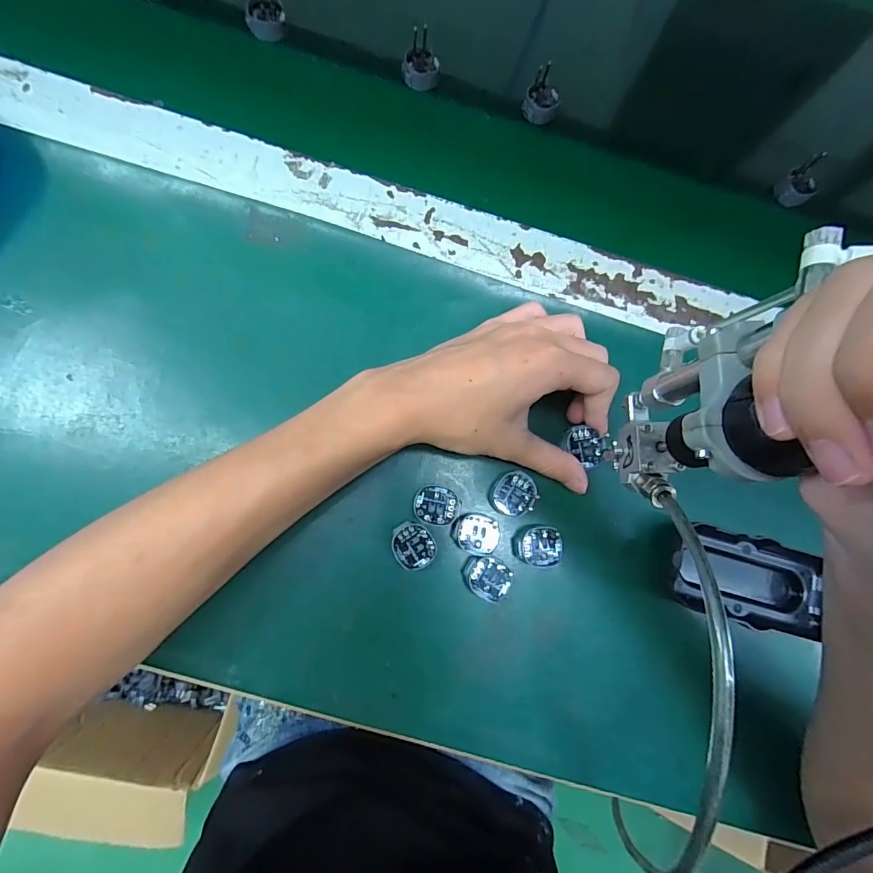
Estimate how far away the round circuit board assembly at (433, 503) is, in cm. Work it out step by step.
Edges: (413, 505), (458, 505)
Actual span ≈ 2.8 cm
Span in pixels = 458 - 413 = 45 px
Focal length ≈ 430 px
Distance from the camera = focal length · actual span / span in pixels = 430 · 2.8 / 45 = 26.8 cm
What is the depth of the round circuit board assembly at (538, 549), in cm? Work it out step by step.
Edges: (512, 546), (563, 546)
Actual span ≈ 3.2 cm
Span in pixels = 563 - 512 = 51 px
Distance from the camera = focal length · actual span / span in pixels = 430 · 3.2 / 51 = 27.0 cm
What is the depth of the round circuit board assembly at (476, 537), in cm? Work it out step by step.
Edges: (451, 534), (500, 534)
Actual span ≈ 3.0 cm
Span in pixels = 500 - 451 = 49 px
Distance from the camera = focal length · actual span / span in pixels = 430 · 3.0 / 49 = 26.3 cm
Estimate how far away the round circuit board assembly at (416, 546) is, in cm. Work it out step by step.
Edges: (414, 522), (414, 570)
Actual span ≈ 2.9 cm
Span in pixels = 570 - 522 = 48 px
Distance from the camera = focal length · actual span / span in pixels = 430 · 2.9 / 48 = 26.0 cm
